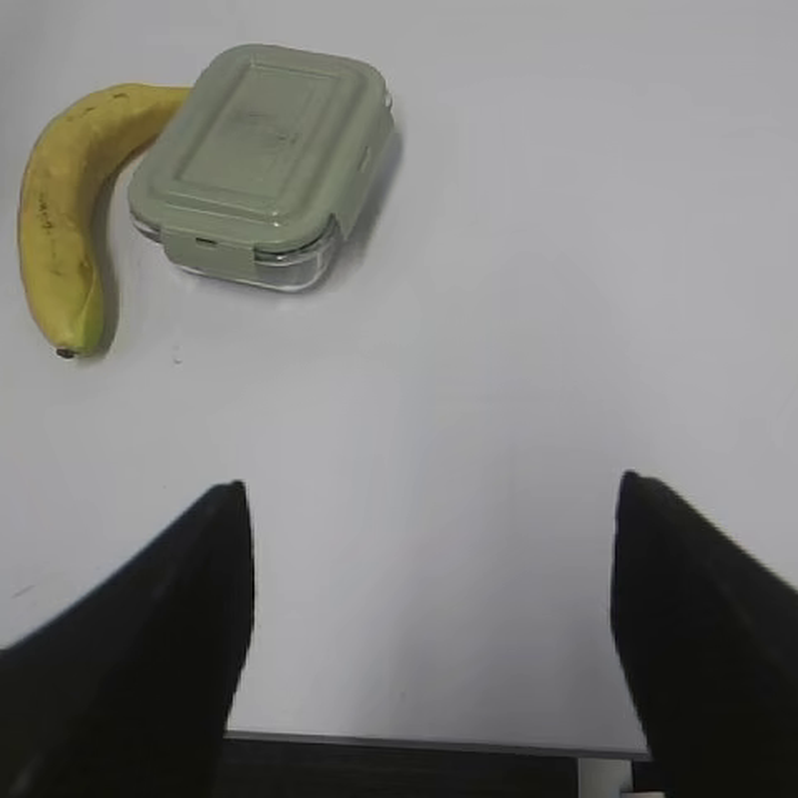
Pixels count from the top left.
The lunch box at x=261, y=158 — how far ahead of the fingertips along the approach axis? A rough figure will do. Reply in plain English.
Depth-wise, along the approach, the lunch box at x=261, y=158 lies in front of the fingers by 31 centimeters.
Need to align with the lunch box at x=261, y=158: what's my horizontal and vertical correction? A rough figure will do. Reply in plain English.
The alignment correction needed for the lunch box at x=261, y=158 in the gripper frame is 8 centimeters to the left and 0 centimeters up.
